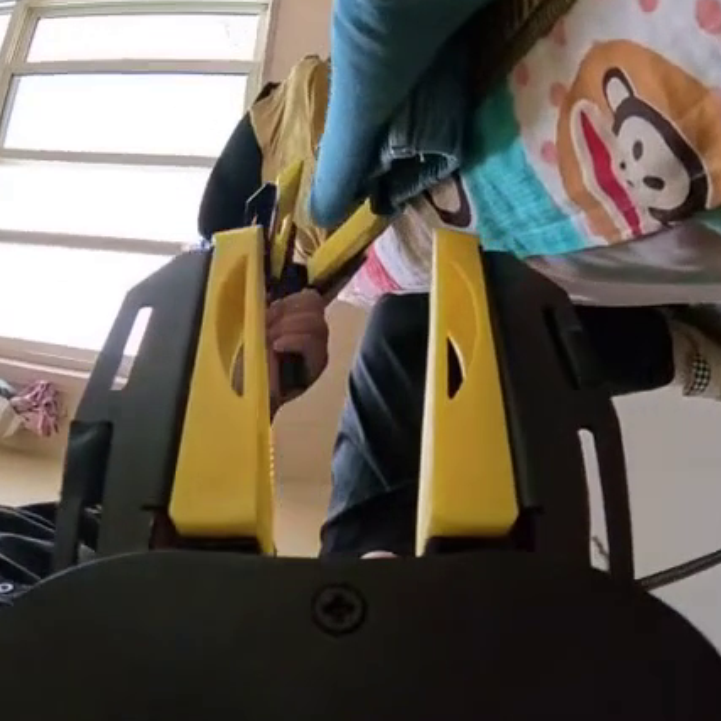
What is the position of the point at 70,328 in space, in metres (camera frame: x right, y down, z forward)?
(-1.242, -0.085, 1.812)

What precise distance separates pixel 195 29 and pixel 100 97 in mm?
553

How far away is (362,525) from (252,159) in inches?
26.91

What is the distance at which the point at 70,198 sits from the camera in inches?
69.24

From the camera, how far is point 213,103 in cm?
177.8

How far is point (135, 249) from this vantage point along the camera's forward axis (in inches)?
70.66

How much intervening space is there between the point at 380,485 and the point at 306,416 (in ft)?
4.24

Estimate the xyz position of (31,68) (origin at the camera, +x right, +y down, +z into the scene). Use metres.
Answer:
(-1.627, -1.326, 1.646)

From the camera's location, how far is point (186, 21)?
67.89 inches

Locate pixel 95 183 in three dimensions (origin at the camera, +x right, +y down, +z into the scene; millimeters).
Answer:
(-1168, -724, 1761)

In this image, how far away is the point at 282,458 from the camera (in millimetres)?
1756

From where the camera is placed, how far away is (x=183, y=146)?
1.78 metres

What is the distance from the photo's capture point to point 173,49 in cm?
173.5

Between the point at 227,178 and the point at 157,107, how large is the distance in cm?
134.7

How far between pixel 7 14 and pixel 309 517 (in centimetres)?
281.2

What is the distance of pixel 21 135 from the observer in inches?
66.98

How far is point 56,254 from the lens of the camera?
1777mm
